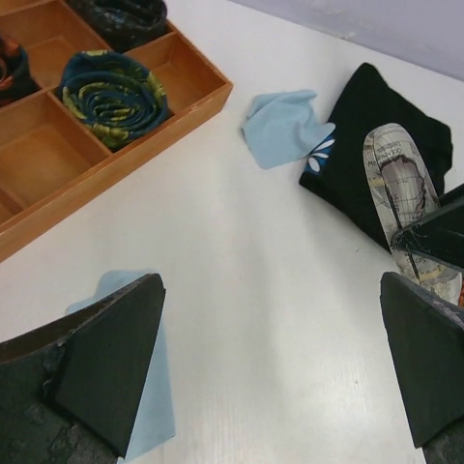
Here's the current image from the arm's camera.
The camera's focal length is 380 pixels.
is the blue cloth located at (281, 130) more right than the gripper fingers
Write 1 for yes and 0 for no.

1

how far r the fingers from the tray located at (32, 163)

12.1 inches.

How far does the TCP still need to travel forward to reach the level of the blue cloth located at (281, 130)?

13.4 inches.

